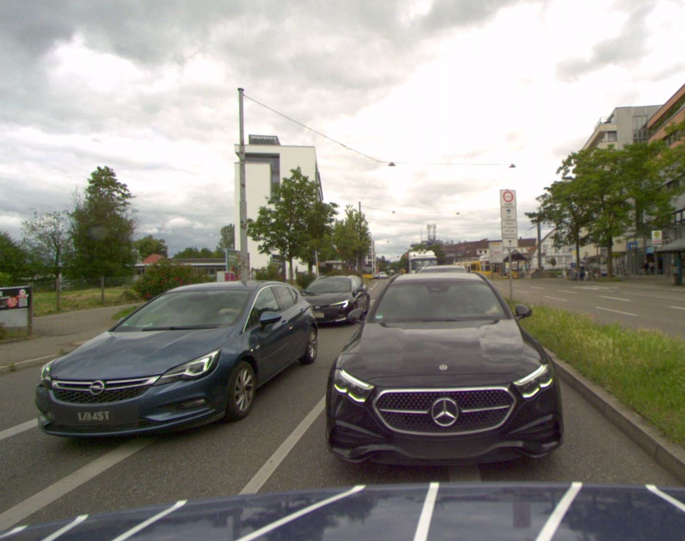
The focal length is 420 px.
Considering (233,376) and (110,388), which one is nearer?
(110,388)

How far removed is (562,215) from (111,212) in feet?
179

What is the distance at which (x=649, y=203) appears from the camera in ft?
104

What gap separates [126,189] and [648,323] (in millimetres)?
61434

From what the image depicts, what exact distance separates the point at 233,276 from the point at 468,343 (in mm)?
29677

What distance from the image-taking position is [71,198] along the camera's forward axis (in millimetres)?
54803

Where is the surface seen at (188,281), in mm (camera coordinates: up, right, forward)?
(-442, -5377, 17377)

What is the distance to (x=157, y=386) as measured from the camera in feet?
13.8

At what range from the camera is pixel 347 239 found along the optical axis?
47.3 metres

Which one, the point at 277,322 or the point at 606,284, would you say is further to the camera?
the point at 606,284

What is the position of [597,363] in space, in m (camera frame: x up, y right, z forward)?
(-1.21, 3.31, 4.87)

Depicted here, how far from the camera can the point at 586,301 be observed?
1775 cm

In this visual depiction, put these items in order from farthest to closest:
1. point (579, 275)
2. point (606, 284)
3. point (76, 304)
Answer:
1. point (579, 275)
2. point (606, 284)
3. point (76, 304)

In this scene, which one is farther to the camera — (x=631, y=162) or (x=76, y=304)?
(x=631, y=162)

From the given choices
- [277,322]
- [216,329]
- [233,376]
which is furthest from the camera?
[277,322]

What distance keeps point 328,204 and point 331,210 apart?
125 centimetres

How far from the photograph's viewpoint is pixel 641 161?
31.4m

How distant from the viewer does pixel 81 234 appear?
53.4m

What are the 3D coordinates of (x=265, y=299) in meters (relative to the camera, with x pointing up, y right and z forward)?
(-0.41, -0.96, 6.16)

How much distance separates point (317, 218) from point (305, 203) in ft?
9.07

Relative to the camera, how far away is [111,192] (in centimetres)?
6004

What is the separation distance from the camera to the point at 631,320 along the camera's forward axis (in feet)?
37.3

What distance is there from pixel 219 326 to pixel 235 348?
2.39 feet
